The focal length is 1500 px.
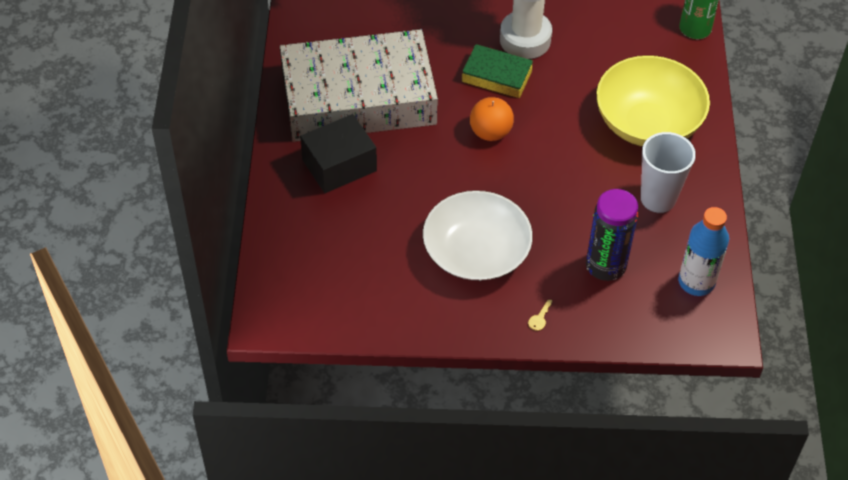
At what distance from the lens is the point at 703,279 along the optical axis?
2.13 m

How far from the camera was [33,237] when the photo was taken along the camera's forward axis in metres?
2.98

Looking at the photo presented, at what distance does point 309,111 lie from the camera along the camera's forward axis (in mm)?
2274

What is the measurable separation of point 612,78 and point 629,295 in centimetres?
38.5

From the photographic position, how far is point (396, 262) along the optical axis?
7.179 ft

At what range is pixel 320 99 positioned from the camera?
2.29m

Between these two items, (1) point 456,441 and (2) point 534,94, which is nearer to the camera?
(1) point 456,441

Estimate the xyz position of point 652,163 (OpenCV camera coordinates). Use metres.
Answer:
(0.340, -0.114, 2.234)

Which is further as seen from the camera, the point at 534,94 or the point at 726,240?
the point at 534,94

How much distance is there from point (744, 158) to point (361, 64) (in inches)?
43.49

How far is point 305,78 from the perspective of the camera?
7.587 ft

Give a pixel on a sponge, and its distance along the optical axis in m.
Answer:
(497, 71), 2.373 m

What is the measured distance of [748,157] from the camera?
122.98 inches

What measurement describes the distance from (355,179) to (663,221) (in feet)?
1.53

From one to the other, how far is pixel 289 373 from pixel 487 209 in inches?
29.05

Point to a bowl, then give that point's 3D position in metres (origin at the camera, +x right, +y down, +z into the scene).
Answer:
(477,235), at (0.079, -0.007, 2.213)

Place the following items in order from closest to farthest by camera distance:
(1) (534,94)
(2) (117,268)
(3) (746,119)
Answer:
(1) (534,94), (2) (117,268), (3) (746,119)

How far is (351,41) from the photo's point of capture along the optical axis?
2.36 metres

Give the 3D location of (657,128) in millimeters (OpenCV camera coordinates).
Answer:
(364, -174, 2338)
